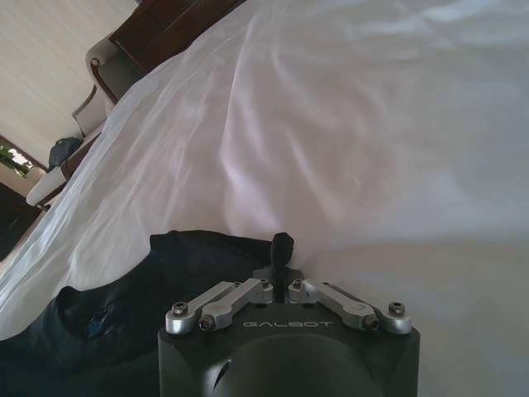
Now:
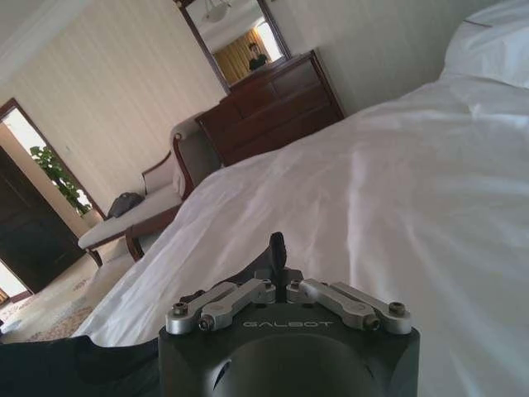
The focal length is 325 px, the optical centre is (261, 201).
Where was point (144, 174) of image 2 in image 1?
[74, 115]
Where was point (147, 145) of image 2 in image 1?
[68, 81]
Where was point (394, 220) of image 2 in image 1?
[265, 53]
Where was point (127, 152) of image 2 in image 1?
[48, 94]
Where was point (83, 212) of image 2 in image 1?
[25, 172]
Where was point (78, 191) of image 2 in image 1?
[10, 151]
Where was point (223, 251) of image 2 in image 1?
[135, 139]
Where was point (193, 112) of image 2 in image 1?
[107, 32]
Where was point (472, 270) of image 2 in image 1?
[315, 66]
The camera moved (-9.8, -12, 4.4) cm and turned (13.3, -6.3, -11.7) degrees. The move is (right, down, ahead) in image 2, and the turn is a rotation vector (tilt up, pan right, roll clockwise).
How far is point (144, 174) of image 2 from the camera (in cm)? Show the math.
Match in image 1: (74, 115)
Lens distortion: small
With the camera's turn undone = (74, 115) rotated by (-13.3, 6.3, 11.7) degrees = (137, 165)
Disparity in y = 165 − 174 = -9 px, too small to triangulate
Estimated depth ≈ 372.7 cm
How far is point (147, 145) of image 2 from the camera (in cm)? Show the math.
Match in image 1: (68, 81)
Lens distortion: small
With the camera's turn undone = (68, 81) rotated by (-13.3, 6.3, 11.7) degrees = (141, 136)
Disparity in y = 136 − 145 = -9 px, too small to triangulate
Estimated depth ≈ 361.2 cm
